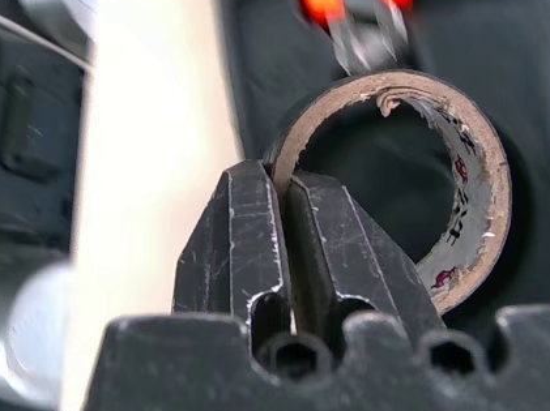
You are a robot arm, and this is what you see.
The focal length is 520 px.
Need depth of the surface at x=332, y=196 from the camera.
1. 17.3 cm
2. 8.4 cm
2.
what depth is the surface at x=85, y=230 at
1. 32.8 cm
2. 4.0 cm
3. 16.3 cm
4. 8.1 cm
3.
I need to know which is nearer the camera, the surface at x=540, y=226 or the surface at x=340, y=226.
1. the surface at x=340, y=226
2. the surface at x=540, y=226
1.
